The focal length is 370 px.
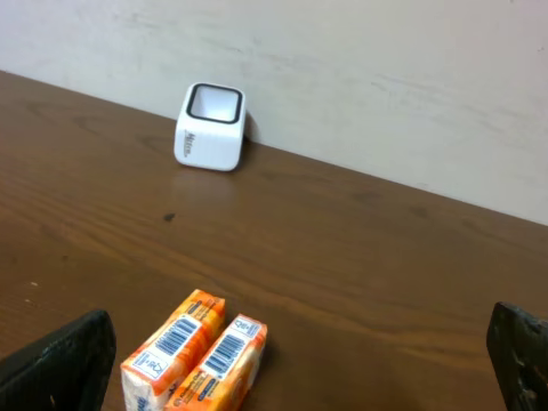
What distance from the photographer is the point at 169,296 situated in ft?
1.045

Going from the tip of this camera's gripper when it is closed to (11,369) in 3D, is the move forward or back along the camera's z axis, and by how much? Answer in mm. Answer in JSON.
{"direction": "back", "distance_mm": 27}

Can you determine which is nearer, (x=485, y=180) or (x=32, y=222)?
(x=32, y=222)

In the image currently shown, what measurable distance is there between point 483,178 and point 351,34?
0.984 feet

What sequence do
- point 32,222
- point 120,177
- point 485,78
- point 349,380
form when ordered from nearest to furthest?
1. point 349,380
2. point 32,222
3. point 120,177
4. point 485,78

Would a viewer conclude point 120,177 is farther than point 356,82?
No

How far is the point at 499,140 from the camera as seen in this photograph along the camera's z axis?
1.741ft

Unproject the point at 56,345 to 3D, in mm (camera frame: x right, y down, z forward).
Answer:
(-44, 28, 77)

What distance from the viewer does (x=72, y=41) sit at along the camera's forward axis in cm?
64.0

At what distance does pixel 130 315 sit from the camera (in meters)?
0.295

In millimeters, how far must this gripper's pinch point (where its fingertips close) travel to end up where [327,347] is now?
224

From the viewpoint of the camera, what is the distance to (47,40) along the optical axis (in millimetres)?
651

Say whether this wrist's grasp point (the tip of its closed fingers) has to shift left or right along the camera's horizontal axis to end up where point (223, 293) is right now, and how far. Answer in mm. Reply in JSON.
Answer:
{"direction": "left", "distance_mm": 50}

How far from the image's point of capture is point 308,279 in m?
0.366

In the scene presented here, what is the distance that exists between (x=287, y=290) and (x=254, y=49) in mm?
387

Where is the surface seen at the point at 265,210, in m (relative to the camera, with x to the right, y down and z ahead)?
(-0.010, 0.006, 0.457)

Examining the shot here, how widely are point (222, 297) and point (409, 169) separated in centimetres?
39.5

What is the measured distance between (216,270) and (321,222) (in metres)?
0.159

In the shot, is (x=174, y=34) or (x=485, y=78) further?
(x=174, y=34)

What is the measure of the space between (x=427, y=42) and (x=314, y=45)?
15.8 centimetres

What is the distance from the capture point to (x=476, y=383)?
293mm

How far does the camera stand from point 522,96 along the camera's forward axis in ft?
1.629

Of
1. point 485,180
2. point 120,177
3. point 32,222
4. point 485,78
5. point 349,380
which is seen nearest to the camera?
point 349,380

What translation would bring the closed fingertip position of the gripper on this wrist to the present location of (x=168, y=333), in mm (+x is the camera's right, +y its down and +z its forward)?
(-68, 42, 129)

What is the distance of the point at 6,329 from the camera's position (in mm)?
269

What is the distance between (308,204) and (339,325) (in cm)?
19.9

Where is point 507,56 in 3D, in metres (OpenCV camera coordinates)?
(0.316, -0.202, 0.480)
